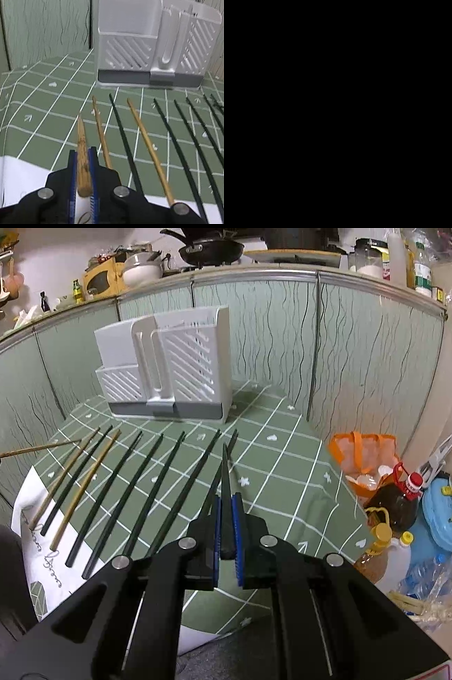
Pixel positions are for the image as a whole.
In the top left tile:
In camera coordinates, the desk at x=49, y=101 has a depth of 31.6 cm.
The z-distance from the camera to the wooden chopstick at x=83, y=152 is 12.7 cm.
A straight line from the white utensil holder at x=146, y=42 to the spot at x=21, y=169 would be 27.9 cm long.
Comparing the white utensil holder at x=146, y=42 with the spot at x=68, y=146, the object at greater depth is the white utensil holder at x=146, y=42.
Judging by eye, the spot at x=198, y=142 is 28.4 cm from the camera.
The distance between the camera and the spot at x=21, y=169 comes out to 21.1 cm.
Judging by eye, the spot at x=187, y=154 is 26.4 cm from the camera.
